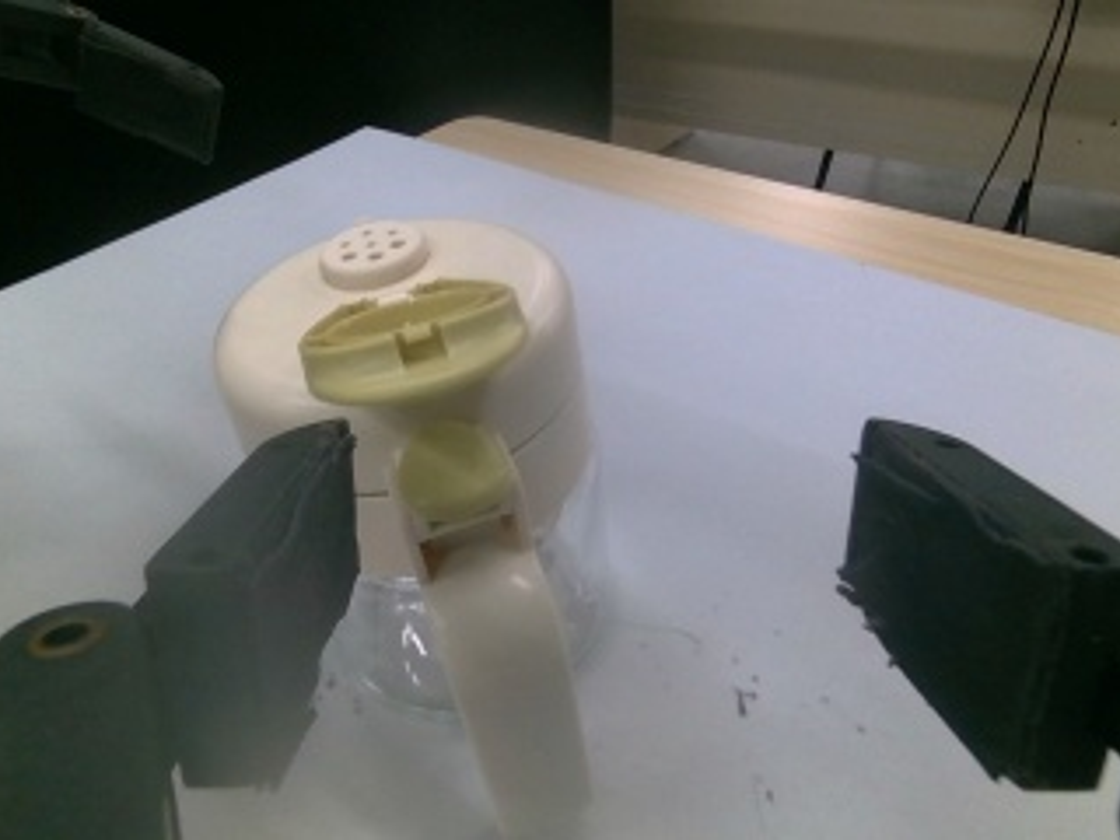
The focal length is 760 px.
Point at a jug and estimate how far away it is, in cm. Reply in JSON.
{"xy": [404, 330], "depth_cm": 10.6}
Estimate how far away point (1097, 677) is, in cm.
6.8
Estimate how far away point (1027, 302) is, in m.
0.356
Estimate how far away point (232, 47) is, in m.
0.792
